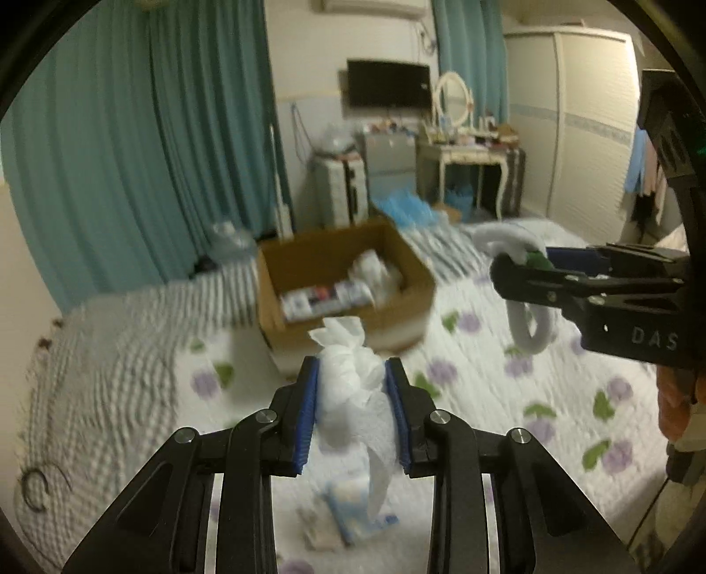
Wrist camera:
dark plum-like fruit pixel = Dark plum-like fruit not found
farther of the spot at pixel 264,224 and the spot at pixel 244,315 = The spot at pixel 264,224
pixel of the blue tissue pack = 353,508
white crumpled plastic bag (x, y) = 351,389
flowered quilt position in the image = 508,398
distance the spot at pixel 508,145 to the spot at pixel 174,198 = 2.80m
